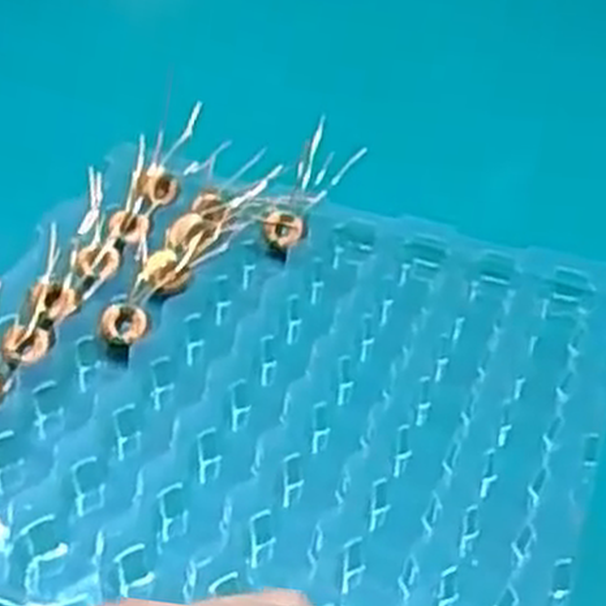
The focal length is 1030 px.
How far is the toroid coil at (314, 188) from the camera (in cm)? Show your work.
Edge pixels: (361, 147), (282, 258)
Actual size ≈ 7.1 cm
Size in pixels = √((361 − 282)² + (258 − 147)²) = 136 px
Depth = focal length × actual size ÷ size in pixels = 1030 × 7.1 ÷ 136 = 53.8 cm
